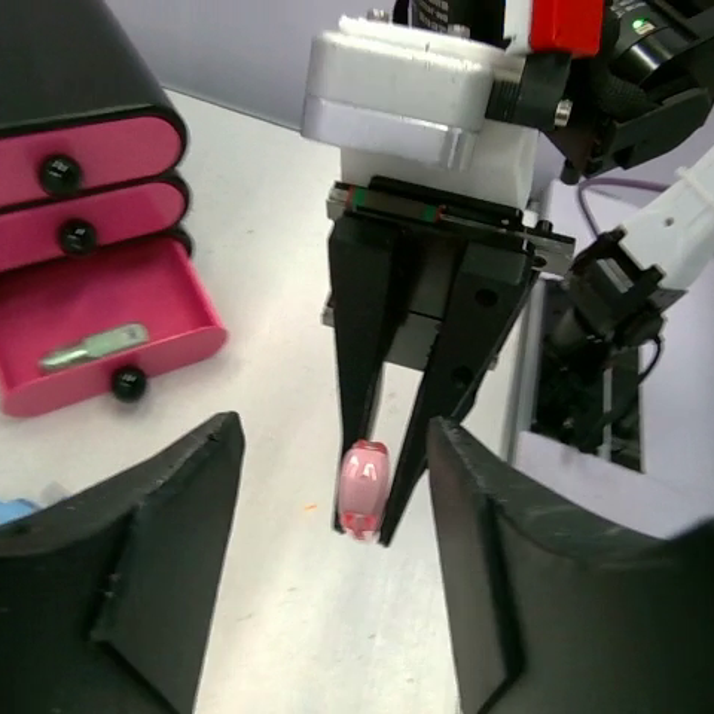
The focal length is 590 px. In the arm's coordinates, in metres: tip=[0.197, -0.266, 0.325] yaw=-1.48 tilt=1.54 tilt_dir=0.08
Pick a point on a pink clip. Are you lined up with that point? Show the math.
Pink clip: pixel (366, 472)
Where the gripper would land if lowered straight down: (271, 660)
Gap right in the picture ≈ 0.013 m
Gap up in the picture ≈ 0.001 m
Picture right, in the arm's axes = (cos(yaw), sin(yaw)) = (cos(-1.48), sin(-1.48)) = (0.091, -0.996)
Picture up, in the arm's axes = (-sin(yaw), cos(yaw)) = (0.996, 0.091)
Move = gap right × picture right + gap up × picture up = 0.013 × (0.091, -0.996) + 0.001 × (0.996, 0.091) = (0.002, -0.013) m
Goal = tip + move = (0.197, -0.266) + (0.002, -0.013) = (0.199, -0.279) m
Length of the move = √(0.002² + (-0.013)²) = 0.013 m
Lined up (within 0.02 m)? 0.013 < 0.02, so yes
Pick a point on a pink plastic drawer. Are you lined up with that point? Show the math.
Pink plastic drawer: pixel (5, 241)
Where the gripper would land if lowered straight down: (271, 660)
Gap right in the picture ≈ -0.224 m
Gap up in the picture ≈ 0.250 m
Picture right, in the arm's axes = (cos(yaw), sin(yaw)) = (cos(-1.48), sin(-1.48)) = (0.091, -0.996)
Picture up, in the arm's axes = (-sin(yaw), cos(yaw)) = (0.996, 0.091)
Move = gap right × picture right + gap up × picture up = -0.224 × (0.091, -0.996) + 0.250 × (0.996, 0.091) = (0.229, 0.246) m
Goal = tip + move = (0.197, -0.266) + (0.229, 0.246) = (0.426, -0.020) m
Length of the move = √(0.229² + 0.246²) = 0.336 m
Lined up (within 0.02 m)? 0.336 ≥ 0.02, so no
